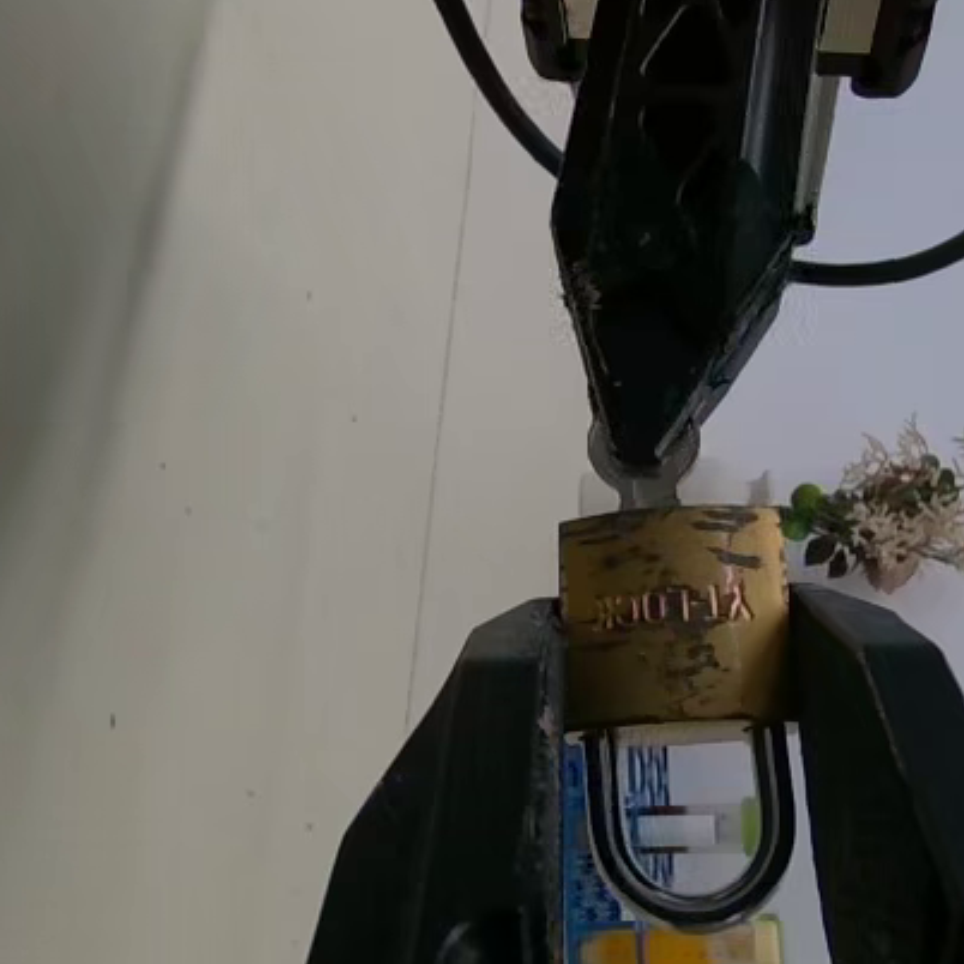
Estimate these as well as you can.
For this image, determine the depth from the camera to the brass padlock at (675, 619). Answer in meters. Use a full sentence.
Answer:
The depth of the brass padlock at (675, 619) is 0.096 meters.
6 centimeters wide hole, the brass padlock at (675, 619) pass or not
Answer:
yes
